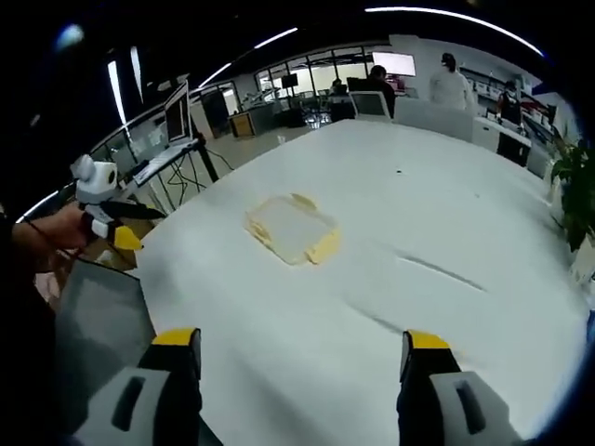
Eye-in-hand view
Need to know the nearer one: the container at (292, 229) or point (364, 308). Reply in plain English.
Closer: point (364, 308)
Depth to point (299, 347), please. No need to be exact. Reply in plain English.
The depth is 19 centimeters.
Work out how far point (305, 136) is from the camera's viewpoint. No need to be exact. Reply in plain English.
Approximately 80 centimeters.
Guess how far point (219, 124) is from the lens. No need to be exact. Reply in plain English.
I'd say 527 centimeters.
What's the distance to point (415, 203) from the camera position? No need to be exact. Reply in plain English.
About 32 centimeters from the camera.
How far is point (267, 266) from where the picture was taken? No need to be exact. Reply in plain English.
Looks like 29 centimeters.
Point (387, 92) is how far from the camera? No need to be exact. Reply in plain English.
Estimated at 157 centimeters.
